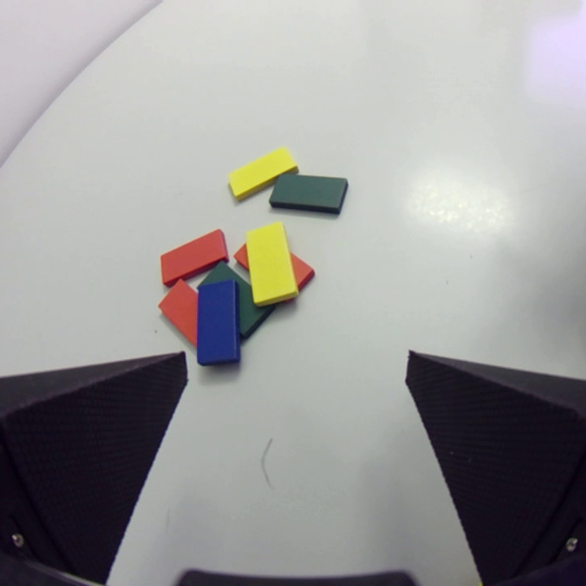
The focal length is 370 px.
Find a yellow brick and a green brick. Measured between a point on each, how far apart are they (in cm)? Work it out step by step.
Yellow brick: pixel (262, 170), depth ≈ 22.3 cm
Green brick: pixel (308, 194), depth ≈ 20.4 cm
Difference across the image ≈ 3.3 cm
Depth difference = 22.3 - 20.4 = 1.9 cm
Distance = √(difference across the image² + depth difference²) = √(3.3² + 1.9²) = 3.8 cm
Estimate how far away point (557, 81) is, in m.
0.202
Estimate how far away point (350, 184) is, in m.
0.206
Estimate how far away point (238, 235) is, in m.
0.211
